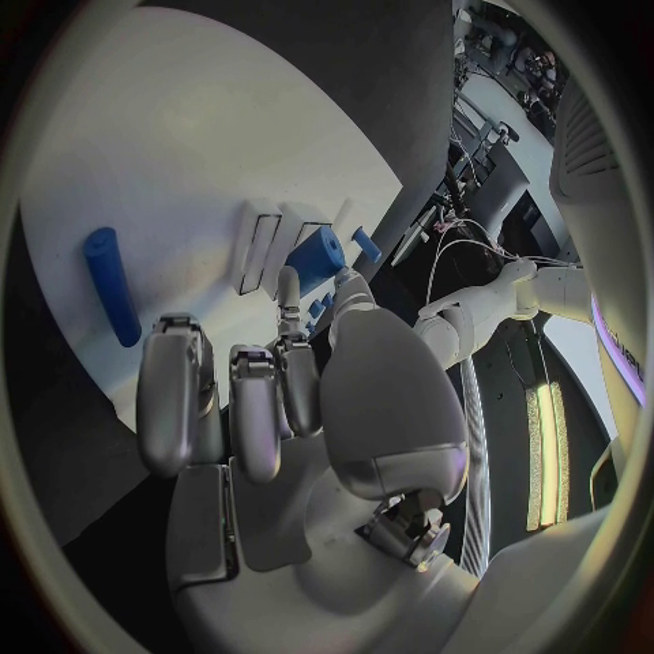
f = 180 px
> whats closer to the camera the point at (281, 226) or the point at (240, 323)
the point at (281, 226)
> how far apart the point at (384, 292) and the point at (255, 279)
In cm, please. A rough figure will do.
214 cm
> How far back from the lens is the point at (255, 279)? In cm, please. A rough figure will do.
13 cm
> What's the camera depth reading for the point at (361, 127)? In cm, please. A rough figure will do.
11 cm
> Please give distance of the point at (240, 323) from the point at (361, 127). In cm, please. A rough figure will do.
18 cm
